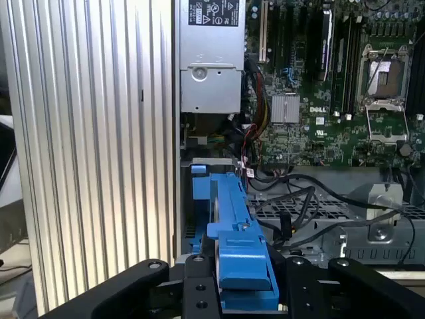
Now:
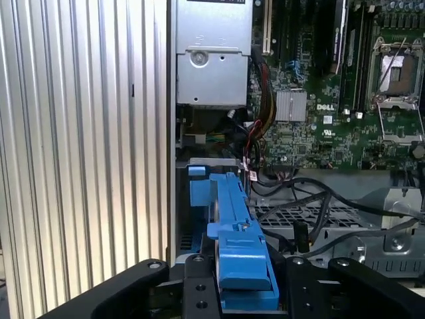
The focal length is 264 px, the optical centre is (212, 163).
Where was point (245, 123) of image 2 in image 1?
[243, 126]
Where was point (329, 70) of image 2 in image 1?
[318, 78]
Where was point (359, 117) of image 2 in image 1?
[348, 118]
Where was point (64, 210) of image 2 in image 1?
[81, 204]
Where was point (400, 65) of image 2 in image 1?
[387, 70]
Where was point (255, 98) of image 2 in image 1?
[252, 102]
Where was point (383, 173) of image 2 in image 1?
[373, 169]
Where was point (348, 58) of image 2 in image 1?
[338, 64]
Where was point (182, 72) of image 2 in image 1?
[185, 85]
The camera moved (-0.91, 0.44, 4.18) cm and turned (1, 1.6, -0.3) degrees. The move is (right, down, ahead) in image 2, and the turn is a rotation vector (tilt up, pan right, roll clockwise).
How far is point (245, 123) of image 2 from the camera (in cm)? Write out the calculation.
In image 1: (243, 126)
Lens distortion: small
Corrected for the turn = (243, 126) rotated by (-1, -1.6, 0.3) degrees = (236, 131)
Parallax in x = 236 − 245 = -9 px, too small to triangulate
Estimated depth ≈ 35.2 cm
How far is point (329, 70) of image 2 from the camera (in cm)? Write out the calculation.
In image 1: (318, 78)
Lens distortion: small
Corrected for the turn = (318, 78) rotated by (-1, -1.6, 0.3) degrees = (309, 84)
Parallax in x = 309 − 329 = -20 px
Pixels from centre = 309 − 212 = 97 px
Depth = (focal length × move right − pixels from centre × move ahead) / parallax = (264 × (-0.91) − 97 × 4.18) / (-20) = (-240.24 − 405.46) / (-20) = -645.7 / (-20) = 32.3 cm
